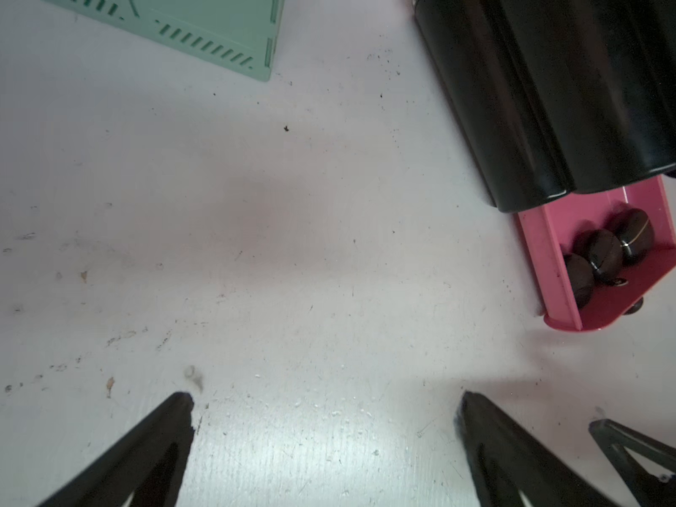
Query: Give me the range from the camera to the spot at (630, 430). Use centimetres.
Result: It's roughly 20.5 centimetres from the lens.
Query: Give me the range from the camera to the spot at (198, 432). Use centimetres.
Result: It's roughly 17.5 centimetres from the lens.
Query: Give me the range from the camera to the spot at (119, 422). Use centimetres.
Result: It's roughly 16.2 centimetres from the lens.
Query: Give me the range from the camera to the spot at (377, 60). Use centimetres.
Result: It's roughly 24.4 centimetres from the lens.
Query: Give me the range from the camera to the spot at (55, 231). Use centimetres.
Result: It's roughly 15.8 centimetres from the lens.
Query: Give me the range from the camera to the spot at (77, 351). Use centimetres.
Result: It's roughly 15.8 centimetres from the lens.
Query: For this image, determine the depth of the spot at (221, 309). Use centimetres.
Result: Depth: 18.6 centimetres.
